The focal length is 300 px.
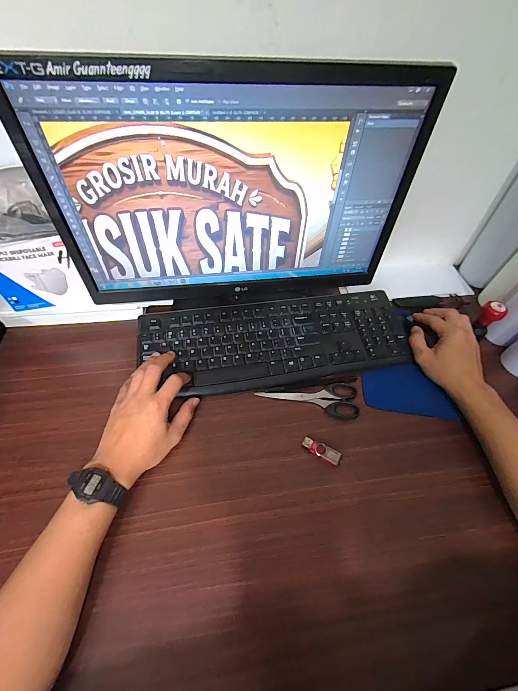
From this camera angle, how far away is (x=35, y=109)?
0.899 feet

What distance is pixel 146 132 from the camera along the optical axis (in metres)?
0.301

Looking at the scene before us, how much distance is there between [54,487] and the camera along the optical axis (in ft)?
1.244

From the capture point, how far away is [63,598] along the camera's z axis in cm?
27.2

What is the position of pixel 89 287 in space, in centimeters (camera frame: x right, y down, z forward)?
(-23.9, -8.1, 42.6)

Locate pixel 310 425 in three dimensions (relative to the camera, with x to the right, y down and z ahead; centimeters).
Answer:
(7.4, 11.4, 42.8)

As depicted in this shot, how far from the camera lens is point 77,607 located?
28.4cm

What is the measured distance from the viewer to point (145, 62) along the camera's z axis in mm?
262

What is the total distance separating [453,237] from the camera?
24.71 inches

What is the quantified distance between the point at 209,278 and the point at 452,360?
0.378m

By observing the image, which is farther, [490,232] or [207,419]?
[490,232]

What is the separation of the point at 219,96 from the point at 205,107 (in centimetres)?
1.6

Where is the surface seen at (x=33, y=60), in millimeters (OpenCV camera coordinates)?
(-186, -235, 247)

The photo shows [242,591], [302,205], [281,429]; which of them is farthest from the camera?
[281,429]

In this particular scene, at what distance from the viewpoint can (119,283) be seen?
43.3 centimetres

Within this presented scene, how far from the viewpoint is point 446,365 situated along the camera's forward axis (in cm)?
44.7

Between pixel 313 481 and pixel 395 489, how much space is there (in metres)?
0.109

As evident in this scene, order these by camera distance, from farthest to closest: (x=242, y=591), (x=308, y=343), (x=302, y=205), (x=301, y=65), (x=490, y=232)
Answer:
(x=490, y=232), (x=308, y=343), (x=302, y=205), (x=242, y=591), (x=301, y=65)

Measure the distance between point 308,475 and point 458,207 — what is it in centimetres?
59.0

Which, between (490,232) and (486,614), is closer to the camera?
(486,614)

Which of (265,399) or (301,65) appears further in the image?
(265,399)

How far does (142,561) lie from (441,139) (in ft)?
2.825

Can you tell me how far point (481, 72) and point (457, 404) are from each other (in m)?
0.554
